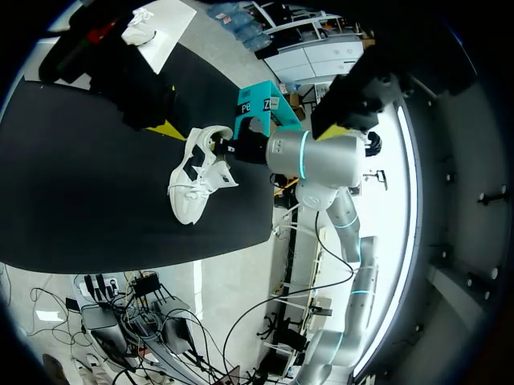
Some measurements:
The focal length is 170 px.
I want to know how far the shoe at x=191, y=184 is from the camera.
0.40 m
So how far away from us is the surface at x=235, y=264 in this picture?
1.94 m
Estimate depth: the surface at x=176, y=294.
1.20 m
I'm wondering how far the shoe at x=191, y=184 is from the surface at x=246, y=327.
2.75 m
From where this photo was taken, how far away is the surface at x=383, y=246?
2.38 m
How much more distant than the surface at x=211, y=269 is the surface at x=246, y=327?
0.53 m
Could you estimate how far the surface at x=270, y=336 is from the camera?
2.76 m
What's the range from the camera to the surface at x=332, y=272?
2.86 m
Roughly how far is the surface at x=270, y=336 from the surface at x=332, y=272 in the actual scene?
1.98 m
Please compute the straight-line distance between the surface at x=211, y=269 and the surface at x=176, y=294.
0.48 m
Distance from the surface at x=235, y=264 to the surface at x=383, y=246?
2.70 m
